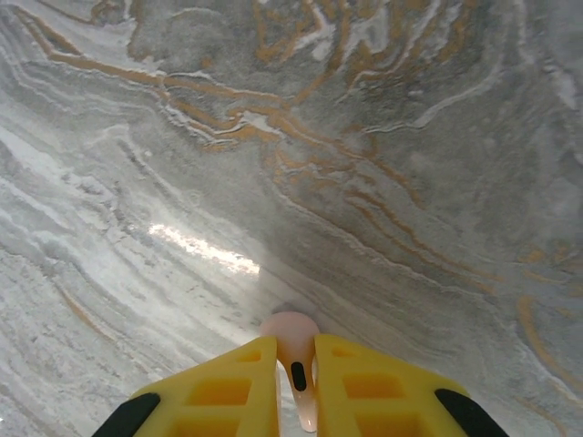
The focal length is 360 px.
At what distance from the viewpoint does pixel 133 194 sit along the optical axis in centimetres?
10.0

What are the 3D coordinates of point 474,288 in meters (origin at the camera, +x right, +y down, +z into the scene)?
(0.045, 0.017, 0.088)

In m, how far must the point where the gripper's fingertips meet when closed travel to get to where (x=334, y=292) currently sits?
0.019

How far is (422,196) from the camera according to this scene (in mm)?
84

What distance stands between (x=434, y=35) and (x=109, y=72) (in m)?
0.079

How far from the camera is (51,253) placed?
0.365ft

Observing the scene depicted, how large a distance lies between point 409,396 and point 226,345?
0.200 ft

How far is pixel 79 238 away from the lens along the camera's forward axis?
0.108 m

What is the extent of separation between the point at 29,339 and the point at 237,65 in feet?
0.389

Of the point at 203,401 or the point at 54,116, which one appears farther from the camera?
the point at 54,116

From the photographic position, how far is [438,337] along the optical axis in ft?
0.307

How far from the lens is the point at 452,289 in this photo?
89 millimetres

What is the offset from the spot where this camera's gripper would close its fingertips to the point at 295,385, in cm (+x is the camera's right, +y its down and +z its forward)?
(0.0, 0.9, 0.0)

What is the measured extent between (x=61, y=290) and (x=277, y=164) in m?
0.084

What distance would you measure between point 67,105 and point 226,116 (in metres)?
0.046

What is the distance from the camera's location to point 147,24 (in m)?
0.086

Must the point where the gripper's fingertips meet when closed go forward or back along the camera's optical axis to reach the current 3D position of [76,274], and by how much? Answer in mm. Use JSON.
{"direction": "forward", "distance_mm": 18}

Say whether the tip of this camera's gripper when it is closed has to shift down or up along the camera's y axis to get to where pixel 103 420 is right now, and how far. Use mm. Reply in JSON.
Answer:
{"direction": "down", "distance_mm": 38}

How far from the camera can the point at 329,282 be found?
0.095 metres

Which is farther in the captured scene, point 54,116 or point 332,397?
point 54,116

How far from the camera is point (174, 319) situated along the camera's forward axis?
0.357ft

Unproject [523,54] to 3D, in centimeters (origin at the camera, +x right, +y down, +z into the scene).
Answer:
(4.8, -3.4, 7.3)

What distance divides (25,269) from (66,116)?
0.054 meters

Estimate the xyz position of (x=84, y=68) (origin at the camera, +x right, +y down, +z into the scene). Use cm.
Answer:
(-5.5, -3.9, 9.2)

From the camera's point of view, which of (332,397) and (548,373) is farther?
(548,373)
